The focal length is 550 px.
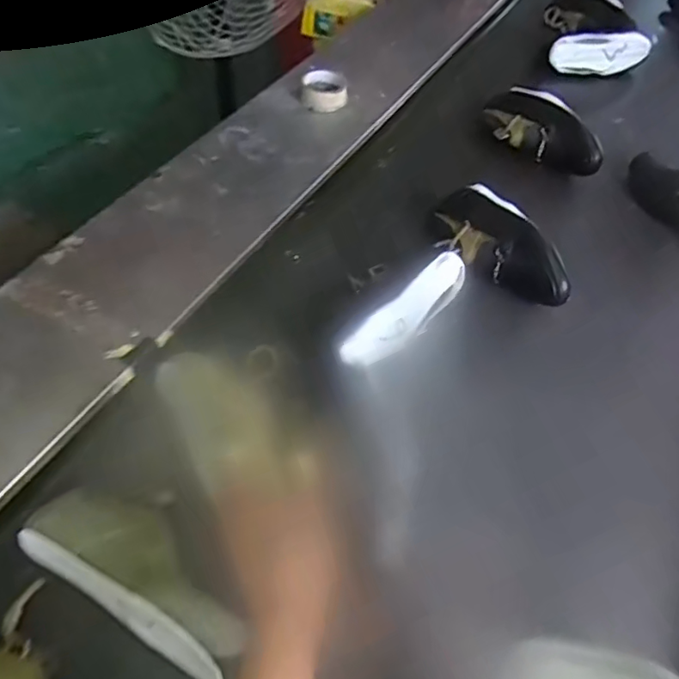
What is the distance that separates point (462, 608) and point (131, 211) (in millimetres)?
685

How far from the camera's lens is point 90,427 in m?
0.625

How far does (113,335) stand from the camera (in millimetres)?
683

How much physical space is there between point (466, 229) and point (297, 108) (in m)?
0.402

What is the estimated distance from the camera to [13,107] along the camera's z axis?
199.0cm

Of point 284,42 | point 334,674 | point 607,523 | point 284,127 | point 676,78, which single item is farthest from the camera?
point 284,42

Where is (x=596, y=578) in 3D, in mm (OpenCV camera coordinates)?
(278, 258, 597)

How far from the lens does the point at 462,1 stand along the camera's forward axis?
4.591 ft

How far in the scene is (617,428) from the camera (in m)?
0.679

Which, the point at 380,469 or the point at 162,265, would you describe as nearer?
the point at 380,469

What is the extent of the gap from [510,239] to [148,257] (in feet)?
1.694

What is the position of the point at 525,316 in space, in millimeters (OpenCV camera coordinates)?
(265, -32, 786)

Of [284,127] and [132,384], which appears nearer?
[132,384]

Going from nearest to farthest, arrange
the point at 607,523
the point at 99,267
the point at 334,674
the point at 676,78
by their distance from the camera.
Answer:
the point at 334,674 → the point at 607,523 → the point at 99,267 → the point at 676,78

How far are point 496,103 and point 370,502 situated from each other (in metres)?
0.789

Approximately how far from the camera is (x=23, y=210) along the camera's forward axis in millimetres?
1836

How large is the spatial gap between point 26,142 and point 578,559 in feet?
7.386

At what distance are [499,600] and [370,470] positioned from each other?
0.201 meters

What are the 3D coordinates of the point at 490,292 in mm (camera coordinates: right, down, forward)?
(219, -68, 801)

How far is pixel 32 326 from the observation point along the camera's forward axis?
0.681 metres

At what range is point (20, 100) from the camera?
6.536ft

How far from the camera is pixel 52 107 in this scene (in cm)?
205.9

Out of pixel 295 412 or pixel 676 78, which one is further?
pixel 676 78
